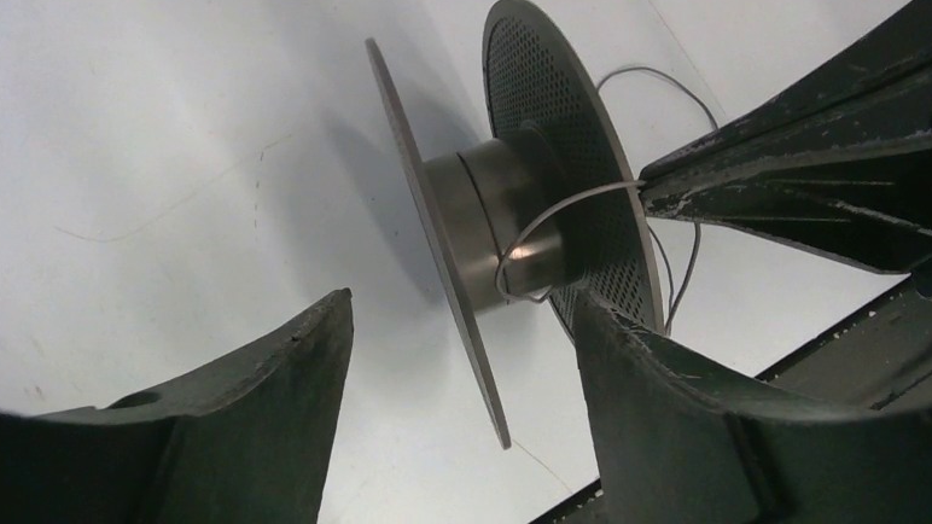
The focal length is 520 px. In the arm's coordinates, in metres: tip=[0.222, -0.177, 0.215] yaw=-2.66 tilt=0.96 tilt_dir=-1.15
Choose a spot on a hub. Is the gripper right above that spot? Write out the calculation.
Hub: pixel (496, 211)
Spot straight below the gripper: (442, 290)
Offset right in the image ≈ 0.019 m
Offset up in the image ≈ 0.034 m
Image right, in the arm's axes = (cos(yaw), sin(yaw)) = (cos(-2.66), sin(-2.66)) = (-0.886, -0.463)
Image up, in the arm's axes = (-sin(yaw), cos(yaw)) = (0.463, -0.886)
Move = offset right × image right + offset up × image up = 0.019 × (-0.886, -0.463) + 0.034 × (0.463, -0.886) = (-0.001, -0.039) m
Target = tip + move = (0.222, -0.177) + (-0.001, -0.039) = (0.221, -0.216) m
Distance to move = √((-0.001)² + (-0.039)²) = 0.039 m
Lined up (within 0.02 m)? 0.039 ≥ 0.02, so no
